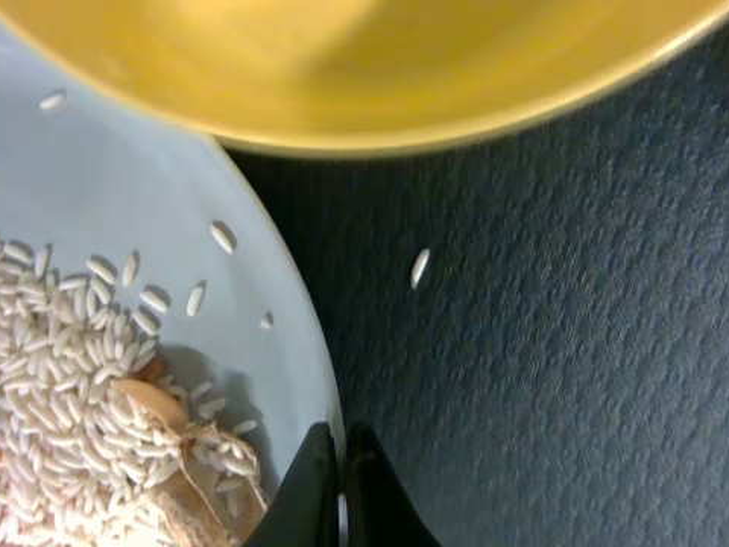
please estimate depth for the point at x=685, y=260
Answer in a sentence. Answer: Its depth is about 10.4 cm.
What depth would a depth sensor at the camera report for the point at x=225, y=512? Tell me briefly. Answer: 11.2 cm from the camera.
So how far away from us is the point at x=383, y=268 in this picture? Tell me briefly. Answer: Close to 11.1 cm.
